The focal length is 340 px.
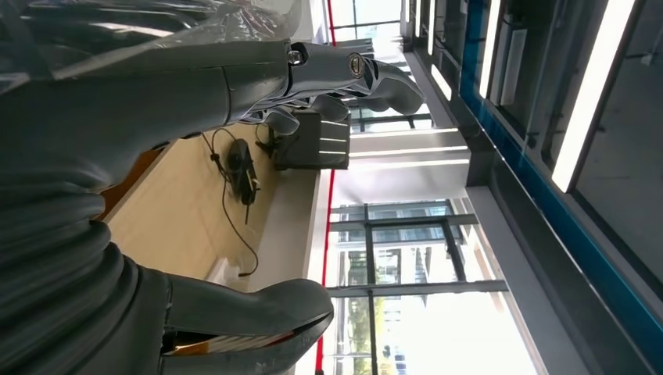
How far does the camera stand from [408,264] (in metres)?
4.05

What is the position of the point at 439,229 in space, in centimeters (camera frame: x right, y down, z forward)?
(135.6, 49.8, 434.4)

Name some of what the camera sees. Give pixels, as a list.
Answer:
- dark box (313, 141)
- cable (226, 201)

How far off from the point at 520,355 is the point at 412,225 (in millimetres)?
1854

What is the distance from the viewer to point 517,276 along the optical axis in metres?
3.21

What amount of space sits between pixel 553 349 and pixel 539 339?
4.44 inches

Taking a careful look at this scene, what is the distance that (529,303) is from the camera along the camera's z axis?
300.3 cm

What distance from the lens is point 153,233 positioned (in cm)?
59.2

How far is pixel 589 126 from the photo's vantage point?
1924 mm

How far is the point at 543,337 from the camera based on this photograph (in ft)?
9.08

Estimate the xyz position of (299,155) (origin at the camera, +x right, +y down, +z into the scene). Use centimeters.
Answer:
(-13.3, -13.4, 129.4)

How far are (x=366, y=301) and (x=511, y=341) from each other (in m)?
1.49

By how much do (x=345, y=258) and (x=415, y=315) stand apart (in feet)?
3.56

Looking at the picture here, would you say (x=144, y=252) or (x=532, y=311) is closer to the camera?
(x=144, y=252)

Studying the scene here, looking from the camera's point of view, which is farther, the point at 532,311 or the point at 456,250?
the point at 456,250

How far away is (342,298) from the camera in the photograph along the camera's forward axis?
12.703 feet

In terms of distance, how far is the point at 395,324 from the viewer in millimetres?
3573

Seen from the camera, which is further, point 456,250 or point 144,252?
point 456,250
